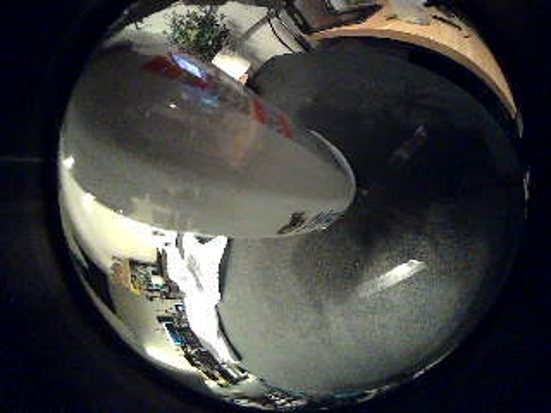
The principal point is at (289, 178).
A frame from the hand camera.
I need to know if pixel (369, 123) is closer than 4 centimeters to the camera. Return a boolean.
False
Need depth of pixel (386, 238) from the camera. (Unit: centimeters) Roughly is fine. Number only.
7
How far apart, point to point, are pixel (393, 150) and pixel (369, 123), in centimeters? Roughly is fine. Number only.
3
Work out how far pixel (346, 252) is from the camera's viewpoint. (Unit: centimeters) Roughly is fine. Number only.
8
